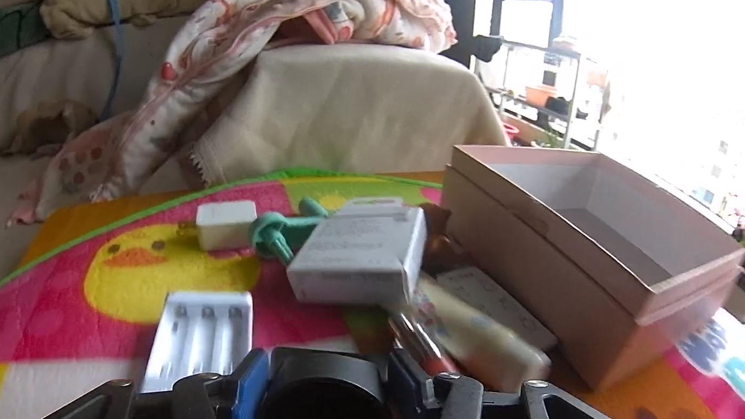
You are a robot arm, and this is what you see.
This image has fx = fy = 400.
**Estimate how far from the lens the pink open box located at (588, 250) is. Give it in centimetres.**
17.6 cm

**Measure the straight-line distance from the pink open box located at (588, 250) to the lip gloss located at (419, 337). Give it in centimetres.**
10.2 cm

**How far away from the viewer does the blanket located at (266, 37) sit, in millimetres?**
376 mm

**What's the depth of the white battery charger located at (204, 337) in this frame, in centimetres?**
19.2 cm

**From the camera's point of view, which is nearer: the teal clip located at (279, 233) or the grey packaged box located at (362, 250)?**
The grey packaged box

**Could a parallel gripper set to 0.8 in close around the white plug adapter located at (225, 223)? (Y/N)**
N

